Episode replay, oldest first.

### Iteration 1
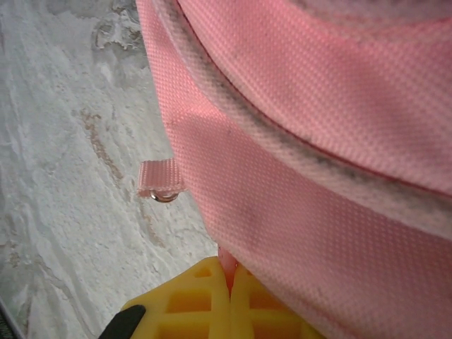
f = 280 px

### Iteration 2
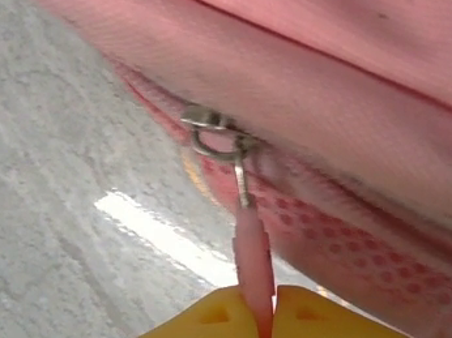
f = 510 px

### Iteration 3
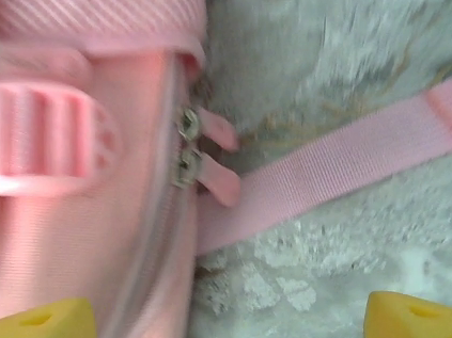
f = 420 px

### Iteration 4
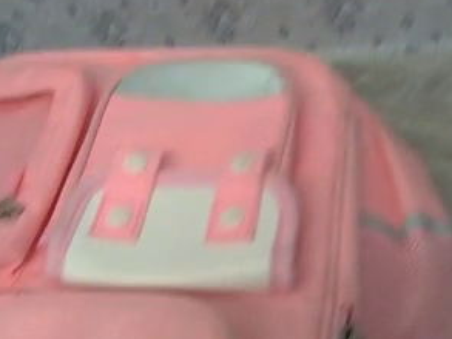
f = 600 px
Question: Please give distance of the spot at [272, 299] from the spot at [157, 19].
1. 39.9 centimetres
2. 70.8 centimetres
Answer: 1

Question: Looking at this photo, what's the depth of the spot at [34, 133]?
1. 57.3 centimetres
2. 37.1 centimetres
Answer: 2

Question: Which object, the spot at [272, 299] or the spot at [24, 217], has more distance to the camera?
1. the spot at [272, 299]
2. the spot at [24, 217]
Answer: 2

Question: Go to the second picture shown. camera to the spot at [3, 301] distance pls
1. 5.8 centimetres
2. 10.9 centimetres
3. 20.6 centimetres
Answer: 3

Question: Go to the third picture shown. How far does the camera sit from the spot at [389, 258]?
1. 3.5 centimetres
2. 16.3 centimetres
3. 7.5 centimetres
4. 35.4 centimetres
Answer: 2

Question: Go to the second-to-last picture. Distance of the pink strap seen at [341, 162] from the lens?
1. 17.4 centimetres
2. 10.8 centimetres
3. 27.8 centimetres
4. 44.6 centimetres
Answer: 1

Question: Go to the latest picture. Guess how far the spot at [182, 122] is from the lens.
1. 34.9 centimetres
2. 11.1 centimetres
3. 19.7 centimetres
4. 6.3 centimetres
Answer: 1

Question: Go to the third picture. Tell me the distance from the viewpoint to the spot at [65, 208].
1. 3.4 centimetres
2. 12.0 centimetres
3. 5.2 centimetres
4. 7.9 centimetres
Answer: 2

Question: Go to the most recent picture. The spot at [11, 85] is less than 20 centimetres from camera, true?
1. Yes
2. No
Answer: 2

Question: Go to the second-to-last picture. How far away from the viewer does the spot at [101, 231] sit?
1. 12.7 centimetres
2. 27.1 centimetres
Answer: 1

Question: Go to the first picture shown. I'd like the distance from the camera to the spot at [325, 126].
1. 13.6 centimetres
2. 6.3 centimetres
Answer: 2

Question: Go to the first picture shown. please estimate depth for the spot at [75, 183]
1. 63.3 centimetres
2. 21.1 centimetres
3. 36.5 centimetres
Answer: 2

